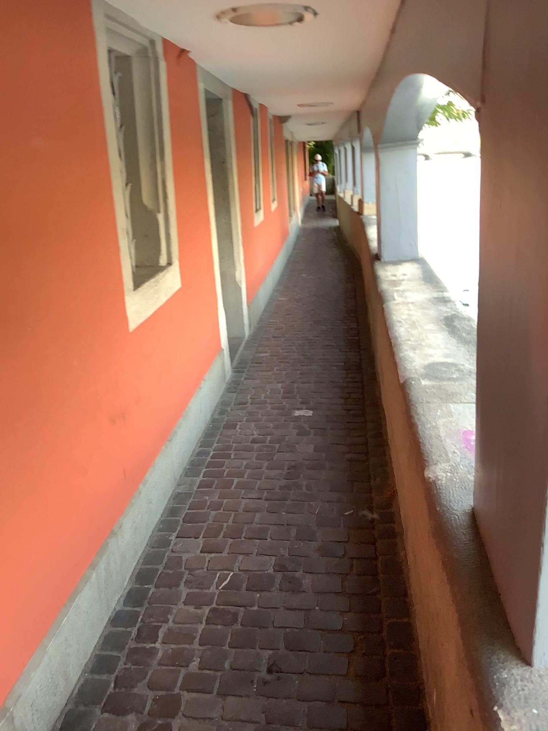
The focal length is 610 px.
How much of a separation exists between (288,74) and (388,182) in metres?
1.13

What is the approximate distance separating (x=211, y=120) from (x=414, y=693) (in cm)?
377

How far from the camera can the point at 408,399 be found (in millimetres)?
2154

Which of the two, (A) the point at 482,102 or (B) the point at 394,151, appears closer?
(A) the point at 482,102

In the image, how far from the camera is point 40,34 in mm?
1660

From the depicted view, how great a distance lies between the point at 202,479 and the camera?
287cm

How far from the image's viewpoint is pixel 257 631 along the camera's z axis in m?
1.90

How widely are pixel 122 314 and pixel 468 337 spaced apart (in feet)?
4.90

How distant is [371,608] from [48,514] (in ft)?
3.45

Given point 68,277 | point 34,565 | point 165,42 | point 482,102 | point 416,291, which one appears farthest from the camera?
point 416,291

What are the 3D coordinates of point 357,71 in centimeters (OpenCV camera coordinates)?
(54, -194, 405)

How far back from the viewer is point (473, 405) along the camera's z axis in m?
1.48

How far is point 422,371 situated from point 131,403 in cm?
113

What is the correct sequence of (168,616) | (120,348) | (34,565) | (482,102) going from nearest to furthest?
(482,102), (34,565), (168,616), (120,348)

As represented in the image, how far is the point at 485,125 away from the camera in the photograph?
1.06m

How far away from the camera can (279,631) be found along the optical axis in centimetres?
190

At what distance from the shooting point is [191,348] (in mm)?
3395

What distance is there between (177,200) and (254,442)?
133 centimetres

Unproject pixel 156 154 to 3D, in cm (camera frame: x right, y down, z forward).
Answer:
(-57, -101, 295)

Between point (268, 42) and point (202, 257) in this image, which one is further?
point (202, 257)

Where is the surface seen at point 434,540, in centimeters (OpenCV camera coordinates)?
(36, 40, 140)

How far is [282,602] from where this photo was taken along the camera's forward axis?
2023 mm

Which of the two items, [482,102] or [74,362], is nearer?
[482,102]
